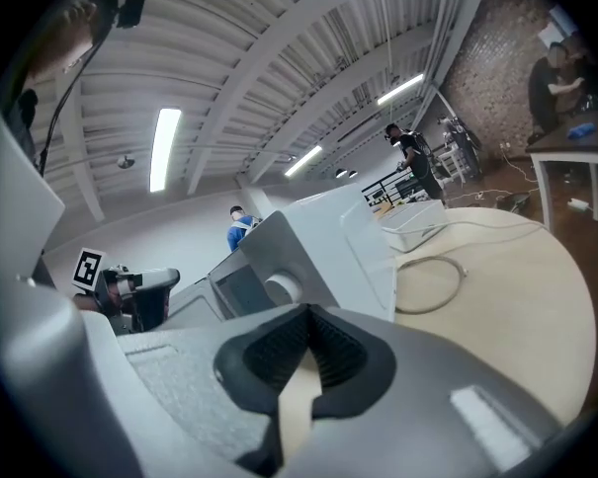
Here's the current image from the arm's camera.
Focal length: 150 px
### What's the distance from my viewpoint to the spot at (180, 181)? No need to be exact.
229 centimetres.

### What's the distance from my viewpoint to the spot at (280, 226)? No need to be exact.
12 centimetres.

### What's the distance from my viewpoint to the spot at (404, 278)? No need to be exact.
29 centimetres.

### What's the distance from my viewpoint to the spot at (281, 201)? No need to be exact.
415 centimetres.

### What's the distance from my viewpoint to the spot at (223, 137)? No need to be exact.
198 centimetres.

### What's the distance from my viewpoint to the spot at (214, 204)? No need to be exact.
278 centimetres.

